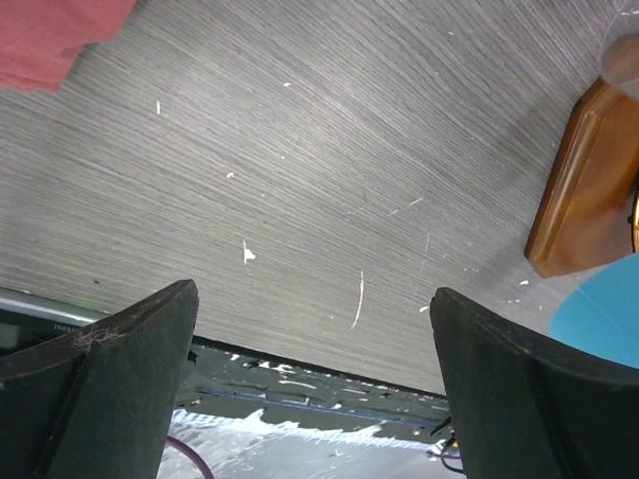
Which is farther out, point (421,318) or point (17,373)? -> point (421,318)
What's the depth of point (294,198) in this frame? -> 277 millimetres
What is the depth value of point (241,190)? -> 264 millimetres
